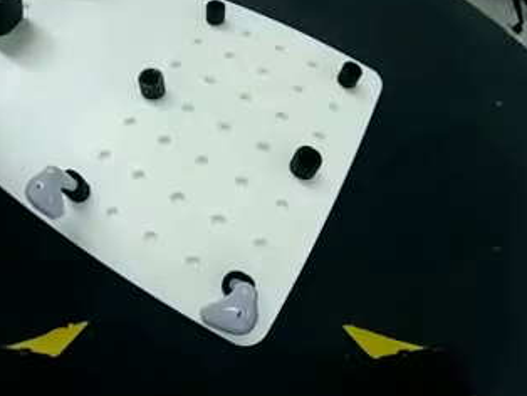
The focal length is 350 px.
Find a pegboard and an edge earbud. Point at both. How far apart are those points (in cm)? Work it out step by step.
Pegboard: pixel (190, 111), depth ≈ 16.4 cm
Edge earbud: pixel (232, 312), depth ≈ 10.5 cm
Gap across the image ≈ 7.8 cm
Depth gap = 16.4 - 10.5 = 5.9 cm
Distance = √(gap across the image² + depth gap²) = √(7.8² + 5.9²) = 9.8 cm
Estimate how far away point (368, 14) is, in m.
0.206
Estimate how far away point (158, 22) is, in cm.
18.3
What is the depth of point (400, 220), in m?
0.159
